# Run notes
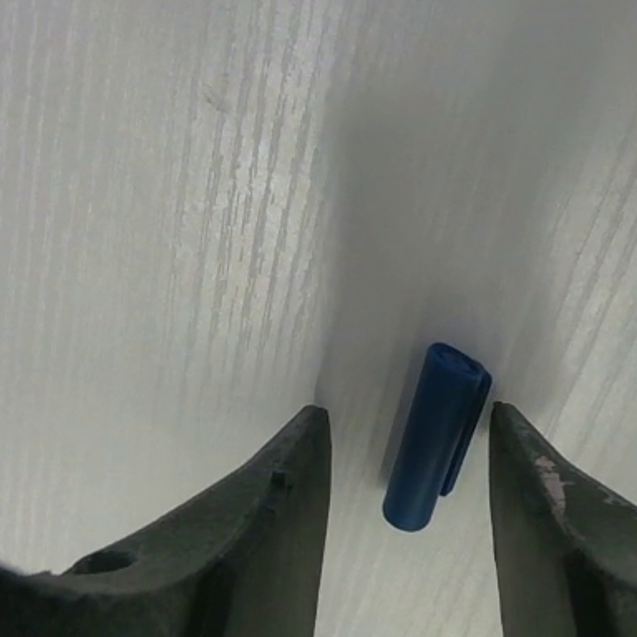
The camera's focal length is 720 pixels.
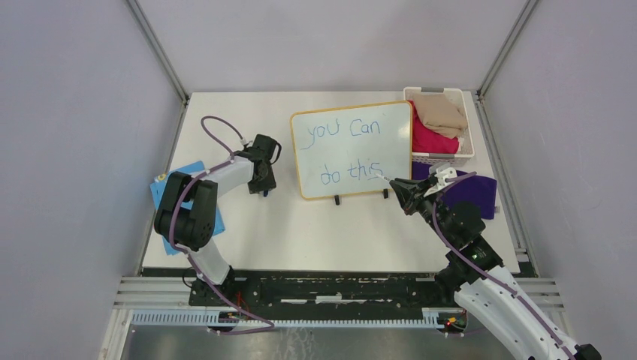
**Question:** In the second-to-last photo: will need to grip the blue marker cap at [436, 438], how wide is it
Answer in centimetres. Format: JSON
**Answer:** {"result_cm": 1.4}

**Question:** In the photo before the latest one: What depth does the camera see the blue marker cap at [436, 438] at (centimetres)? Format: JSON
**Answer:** {"result_cm": 14.4}

